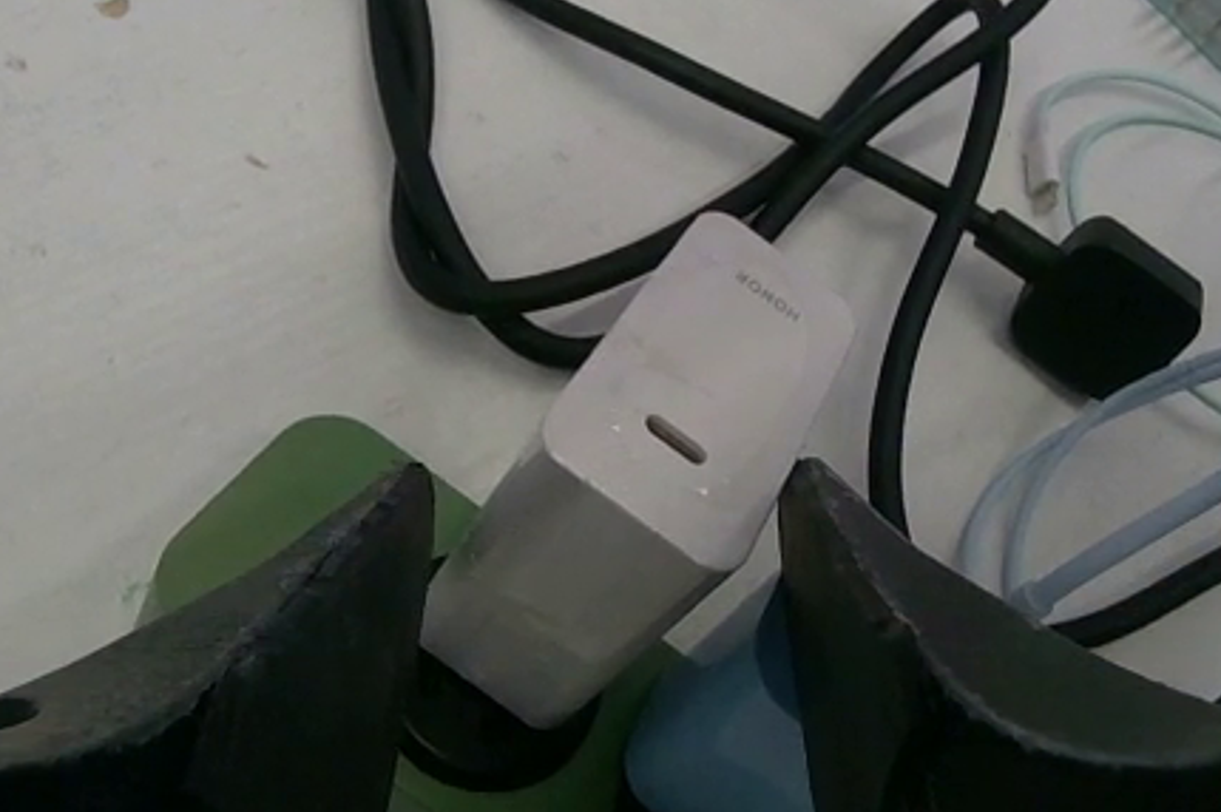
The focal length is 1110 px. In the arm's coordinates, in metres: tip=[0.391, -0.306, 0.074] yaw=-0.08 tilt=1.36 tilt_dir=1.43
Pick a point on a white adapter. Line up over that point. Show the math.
White adapter: pixel (640, 498)
Where the gripper would land: (607, 484)
Error right in the picture ≈ -0.001 m
Error up in the picture ≈ -0.010 m
Picture right, in the arm's axes = (cos(yaw), sin(yaw)) = (cos(-0.08), sin(-0.08)) = (0.997, -0.080)
Picture up, in the arm's axes = (-sin(yaw), cos(yaw)) = (0.080, 0.997)
Move = error right * picture right + error up * picture up = -0.001 * (0.997, -0.080) + (-0.010) * (0.080, 0.997) = (-0.002, -0.010) m
New position = tip + move = (0.391, -0.306) + (-0.002, -0.010) = (0.389, -0.316) m
Length of the move = sqrt((-0.002)^2 + (-0.010)^2) = 0.010 m
Lined up already (within 0.02 m)? 0.010 < 0.02, so yes
